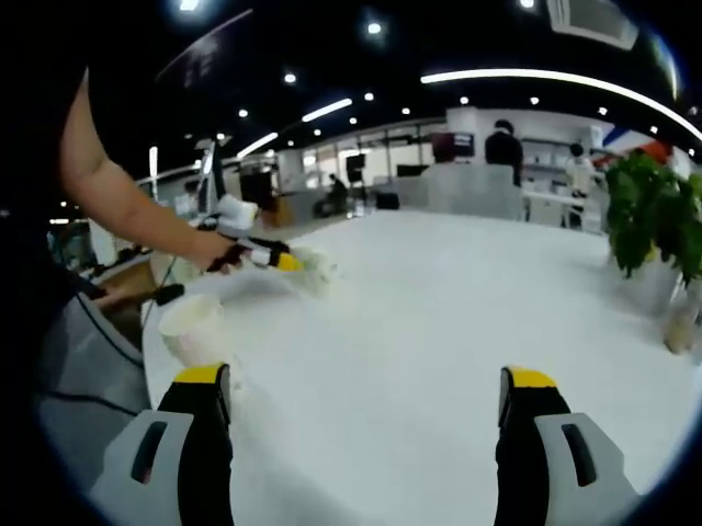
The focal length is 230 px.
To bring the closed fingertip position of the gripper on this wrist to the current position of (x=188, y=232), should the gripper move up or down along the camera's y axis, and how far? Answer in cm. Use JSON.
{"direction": "up", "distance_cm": 11.5}

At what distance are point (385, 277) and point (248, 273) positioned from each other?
1.183ft

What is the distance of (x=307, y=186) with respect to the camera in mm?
5607

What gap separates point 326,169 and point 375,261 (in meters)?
5.67

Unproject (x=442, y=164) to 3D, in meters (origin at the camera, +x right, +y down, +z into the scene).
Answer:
(0.406, -0.517, 1.053)

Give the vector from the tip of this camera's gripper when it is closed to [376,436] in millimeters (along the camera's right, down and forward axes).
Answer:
(1, 90, 31)

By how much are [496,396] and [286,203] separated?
5.66 metres

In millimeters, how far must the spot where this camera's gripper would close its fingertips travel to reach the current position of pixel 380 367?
127

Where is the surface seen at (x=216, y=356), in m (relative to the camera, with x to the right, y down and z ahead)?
(-0.137, 0.085, 0.175)

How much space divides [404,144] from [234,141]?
14.329ft

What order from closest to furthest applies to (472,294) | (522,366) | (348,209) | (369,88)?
(522,366) < (472,294) < (369,88) < (348,209)

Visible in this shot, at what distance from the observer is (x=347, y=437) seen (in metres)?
0.16

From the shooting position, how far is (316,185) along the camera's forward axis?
5.64m

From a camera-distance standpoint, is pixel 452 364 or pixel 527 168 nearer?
pixel 452 364

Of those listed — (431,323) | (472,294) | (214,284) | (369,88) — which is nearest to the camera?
(431,323)

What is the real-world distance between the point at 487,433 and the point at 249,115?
5.37m

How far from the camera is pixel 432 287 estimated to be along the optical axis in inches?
15.73

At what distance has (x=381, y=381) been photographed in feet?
0.72

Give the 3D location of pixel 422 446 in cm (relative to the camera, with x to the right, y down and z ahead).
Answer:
(4.9, 14.8, 14.4)

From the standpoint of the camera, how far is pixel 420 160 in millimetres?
5126

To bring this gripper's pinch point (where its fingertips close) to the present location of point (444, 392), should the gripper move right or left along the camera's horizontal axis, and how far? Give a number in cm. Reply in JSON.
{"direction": "right", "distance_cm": 6.9}

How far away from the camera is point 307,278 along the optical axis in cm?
43.1

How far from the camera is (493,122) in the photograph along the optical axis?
3.61 m

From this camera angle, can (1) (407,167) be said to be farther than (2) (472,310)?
Yes

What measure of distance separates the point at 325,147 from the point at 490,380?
6182 mm

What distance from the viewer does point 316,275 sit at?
39.6 cm
